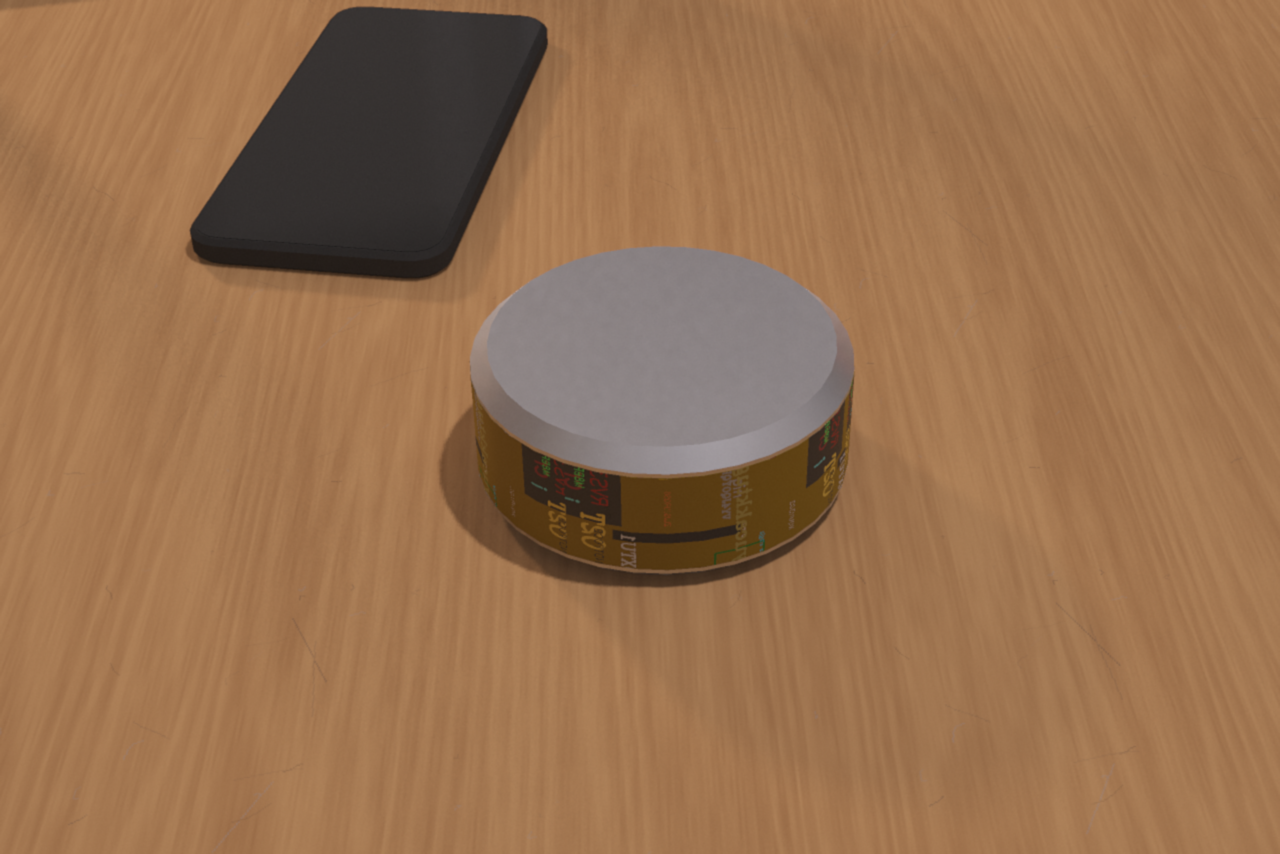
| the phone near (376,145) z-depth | 0.531m |
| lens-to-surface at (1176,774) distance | 0.349m |
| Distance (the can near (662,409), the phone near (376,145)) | 0.185m |
